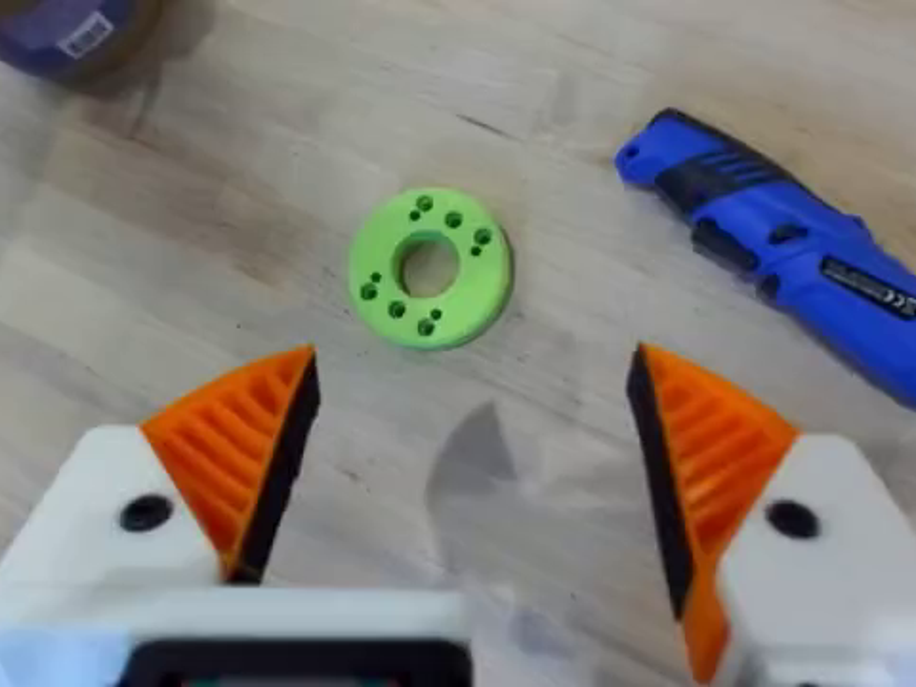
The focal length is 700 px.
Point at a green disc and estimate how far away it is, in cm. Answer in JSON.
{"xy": [430, 268], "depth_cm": 39.4}
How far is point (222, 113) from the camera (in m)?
0.442
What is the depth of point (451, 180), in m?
0.403
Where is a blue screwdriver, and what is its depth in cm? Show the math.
Pixel: (813, 258)
Opposite edges: (805, 328), (874, 241)
Size in the image = √((874 - 805)² + (328 - 241)²) = 111 px
Physical size ≈ 4.8 cm
Distance from the camera = focal length · physical size / size in the image = 700 · 4.8 / 111 = 30.3 cm
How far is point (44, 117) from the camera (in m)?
0.469
